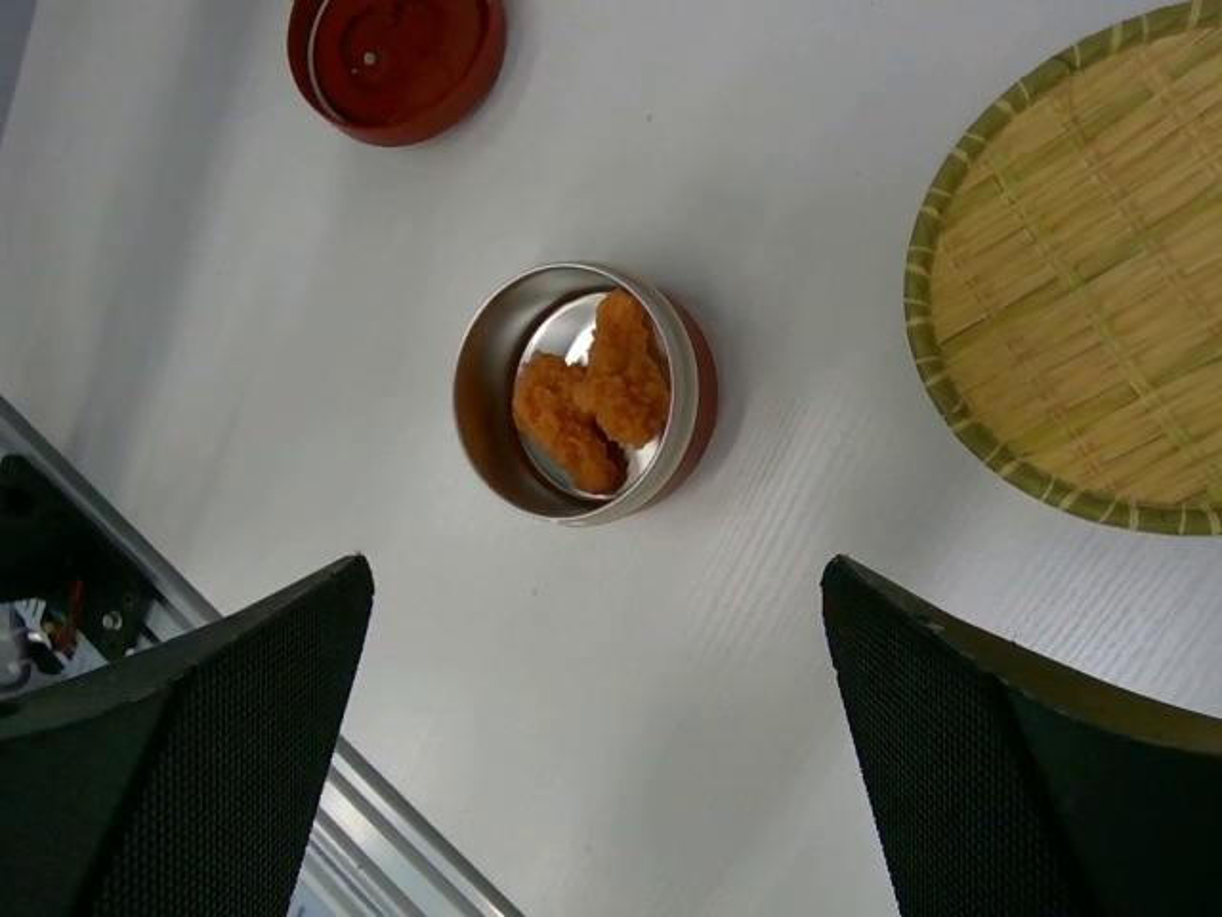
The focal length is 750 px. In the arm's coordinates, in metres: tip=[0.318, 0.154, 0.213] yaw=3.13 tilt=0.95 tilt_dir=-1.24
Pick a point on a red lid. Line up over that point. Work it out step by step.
Red lid: pixel (392, 71)
Where the gripper would land: (789, 514)
Gap right in the picture ~ -0.206 m
Gap up in the picture ~ 0.229 m
Picture right, in the arm's axes = (cos(yaw), sin(yaw)) = (cos(3.13), sin(3.13)) = (-1.000, 0.012)
Picture up, in the arm's axes = (-sin(yaw), cos(yaw)) = (-0.012, -1.000)
Move = gap right * picture right + gap up * picture up = -0.206 * (-1.000, 0.012) + 0.229 * (-0.012, -1.000) = (0.203, -0.231) m
Goal = tip + move = (0.318, 0.154) + (0.203, -0.231) = (0.521, -0.077) m
Distance to move = sqrt(0.203**2 + (-0.231)**2) = 0.308 m
Lined up already (within 0.02 m)? 0.308 >= 0.02, so no
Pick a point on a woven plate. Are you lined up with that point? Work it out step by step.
Woven plate: pixel (1062, 281)
Where the gripper would land: (789, 514)
Gap right in the picture ~ 0.103 m
Gap up in the picture ~ 0.091 m
Picture right, in the arm's axes = (cos(yaw), sin(yaw)) = (cos(3.13), sin(3.13)) = (-1.000, 0.012)
Picture up, in the arm's axes = (-sin(yaw), cos(yaw)) = (-0.012, -1.000)
Move = gap right * picture right + gap up * picture up = 0.103 * (-1.000, 0.012) + 0.091 * (-0.012, -1.000) = (-0.104, -0.090) m
Goal = tip + move = (0.318, 0.154) + (-0.104, -0.090) = (0.214, 0.064) m
Distance to move = sqrt((-0.104)**2 + (-0.090)**2) = 0.138 m
Lined up (within 0.02 m)? 0.138 >= 0.02, so no
